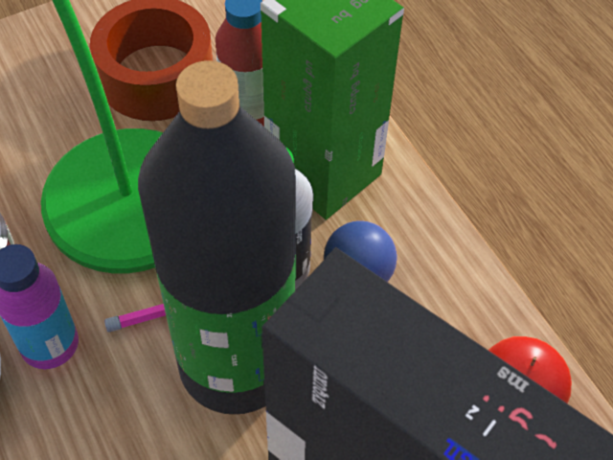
Prompt: Range to the bottle near 219,237?
Response: approximately 513mm

Prompt: I'm wondering how far point 444,362 is from the box near 330,89.
Response: approximately 287mm

Prompt: The bottle near 219,237 from point 481,419, distance?
Response: approximately 172mm

Prompt: Need depth of the box near 330,89 from the camera.
Response: approximately 670mm

Prompt: How far off is point 122,266 from whoever took this picture?
Response: approximately 761mm

Prompt: Let me know the depth of point 481,419.
Response: approximately 418mm

